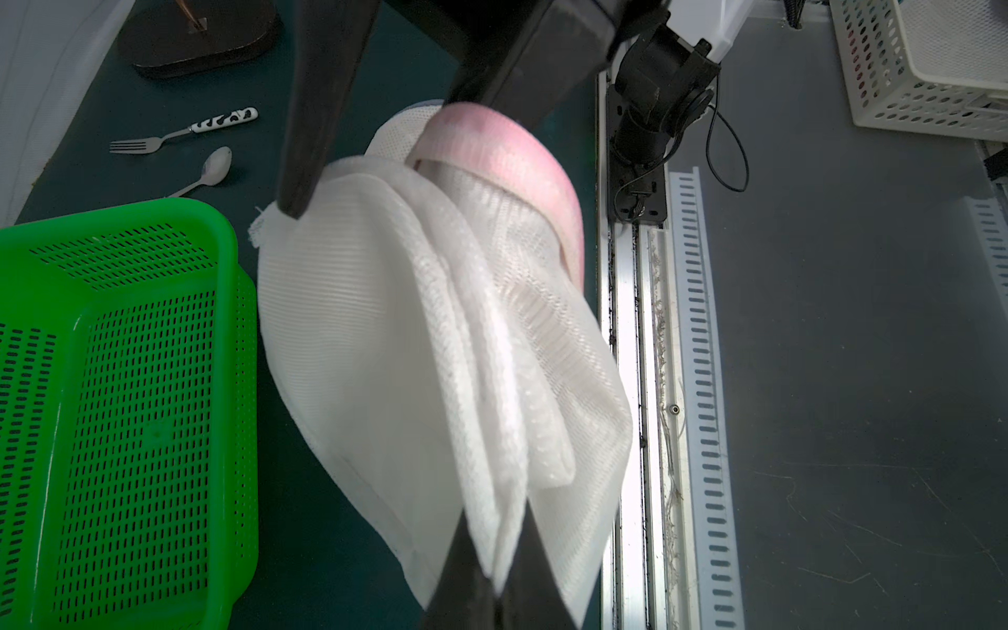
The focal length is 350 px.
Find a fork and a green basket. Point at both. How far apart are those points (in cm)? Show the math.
Fork: pixel (145, 145), depth: about 46.3 cm
Green basket: pixel (131, 502), depth: about 33.6 cm
Offset in the image plane: about 38.8 cm
Depth offset = 46.3 - 33.6 = 12.7 cm
Distance = sqrt(offset in the image plane^2 + depth offset^2) = sqrt(38.8^2 + 12.7^2) = 40.8 cm
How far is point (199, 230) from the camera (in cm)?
34.3
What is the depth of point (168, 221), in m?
0.333
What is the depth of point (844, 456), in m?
0.358
